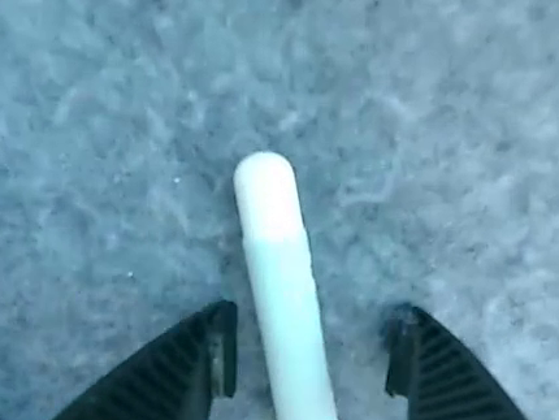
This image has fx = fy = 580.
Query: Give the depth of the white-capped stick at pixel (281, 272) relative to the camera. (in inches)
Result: Approximately 4.3 inches.
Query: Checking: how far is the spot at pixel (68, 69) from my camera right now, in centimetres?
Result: It's about 10.7 centimetres away.
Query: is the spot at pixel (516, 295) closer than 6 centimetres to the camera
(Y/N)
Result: N
